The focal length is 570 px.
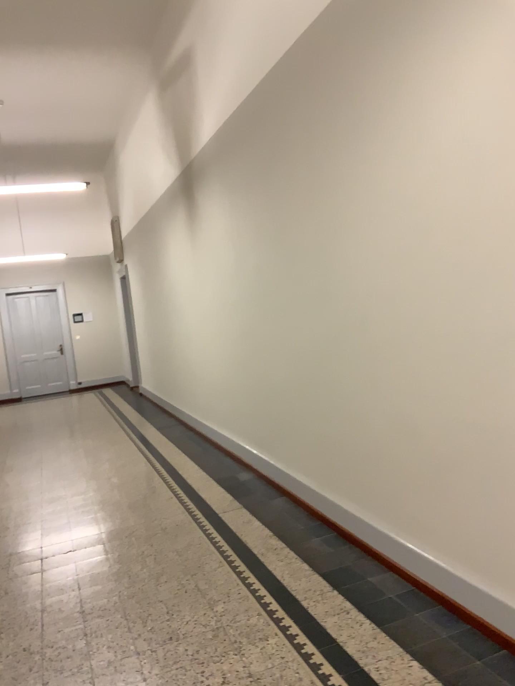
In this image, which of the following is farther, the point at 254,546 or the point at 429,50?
the point at 254,546

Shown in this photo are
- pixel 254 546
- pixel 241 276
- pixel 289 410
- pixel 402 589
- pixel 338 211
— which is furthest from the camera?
pixel 241 276

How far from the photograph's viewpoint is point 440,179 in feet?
7.80

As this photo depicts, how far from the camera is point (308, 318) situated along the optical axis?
3.72 meters

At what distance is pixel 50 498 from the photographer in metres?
4.84

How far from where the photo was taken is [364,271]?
9.85 ft

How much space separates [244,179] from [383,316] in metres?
2.12

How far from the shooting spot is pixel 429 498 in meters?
2.70

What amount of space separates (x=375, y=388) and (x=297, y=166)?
1.50 meters

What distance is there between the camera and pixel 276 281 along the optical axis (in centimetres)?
415

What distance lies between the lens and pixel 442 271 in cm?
243

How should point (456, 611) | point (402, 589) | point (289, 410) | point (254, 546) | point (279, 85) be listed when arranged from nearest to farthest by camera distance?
point (456, 611) < point (402, 589) < point (254, 546) < point (279, 85) < point (289, 410)

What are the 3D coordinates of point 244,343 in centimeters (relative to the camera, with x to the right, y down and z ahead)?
(-11, 7, 497)

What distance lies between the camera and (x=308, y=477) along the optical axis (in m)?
4.00

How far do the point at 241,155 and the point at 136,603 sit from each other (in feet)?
10.6

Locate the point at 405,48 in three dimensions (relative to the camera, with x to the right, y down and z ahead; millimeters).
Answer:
(648, -1252, 2496)

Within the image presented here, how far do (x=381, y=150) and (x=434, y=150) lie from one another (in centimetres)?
40

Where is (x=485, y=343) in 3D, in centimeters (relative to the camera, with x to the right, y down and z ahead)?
(89, 3, 223)

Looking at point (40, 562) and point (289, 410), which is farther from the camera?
point (289, 410)

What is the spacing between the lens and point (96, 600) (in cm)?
304

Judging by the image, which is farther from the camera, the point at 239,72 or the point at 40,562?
the point at 239,72

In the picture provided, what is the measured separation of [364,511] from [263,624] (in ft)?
3.10

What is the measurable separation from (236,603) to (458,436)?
1382 mm
